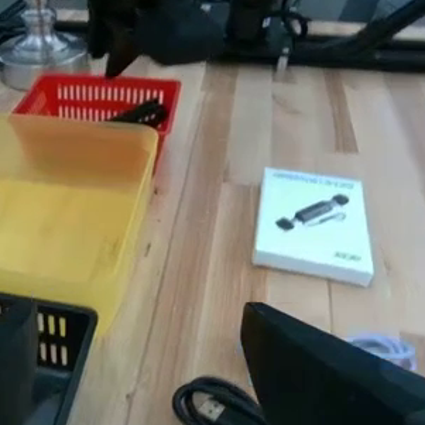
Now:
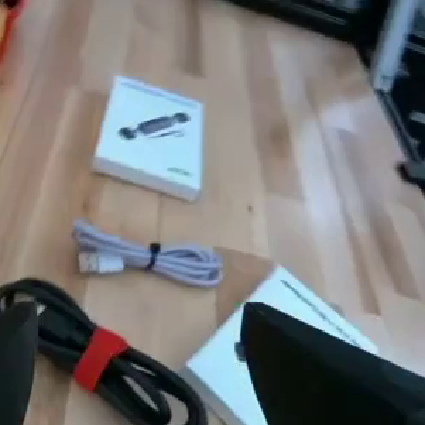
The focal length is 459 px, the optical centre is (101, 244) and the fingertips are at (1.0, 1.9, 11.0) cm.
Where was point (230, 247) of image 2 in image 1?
[421, 333]
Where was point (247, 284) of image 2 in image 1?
out of view
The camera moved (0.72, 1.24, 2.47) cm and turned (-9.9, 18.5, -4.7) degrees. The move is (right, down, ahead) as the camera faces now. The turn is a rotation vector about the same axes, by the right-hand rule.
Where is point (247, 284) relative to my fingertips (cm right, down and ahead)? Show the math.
In image 1: out of view, so can't triangulate
Estimated depth ≈ 32.2 cm
Right of the camera = (x − centre x) × depth ÷ focal length = (247 − 101) × 32.2 ÷ 459 = 10.2 cm
Down from the camera = (y − centre y) × depth ÷ focal length = (284 − 244) × 32.2 ÷ 459 = 2.8 cm
From the fingertips = (right, down, depth) − fingertips = (10.2, 2.8, 32.2) − (1.0, 1.9, 11.0) = (9.2, 0.9, 21.2) cm
Between the fingers? no
